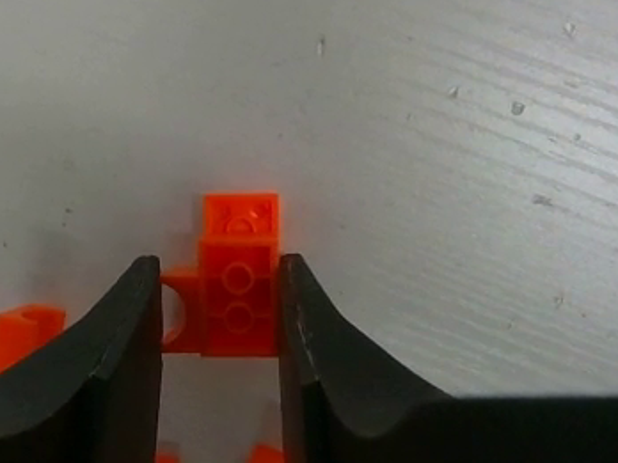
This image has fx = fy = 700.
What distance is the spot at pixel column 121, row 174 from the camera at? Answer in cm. Somewhere near 15.7 centimeters.
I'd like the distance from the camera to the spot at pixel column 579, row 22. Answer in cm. It's roughly 14.7 centimeters from the lens.
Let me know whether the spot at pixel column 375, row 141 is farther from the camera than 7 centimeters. Yes.
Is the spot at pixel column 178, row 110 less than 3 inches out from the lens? No.
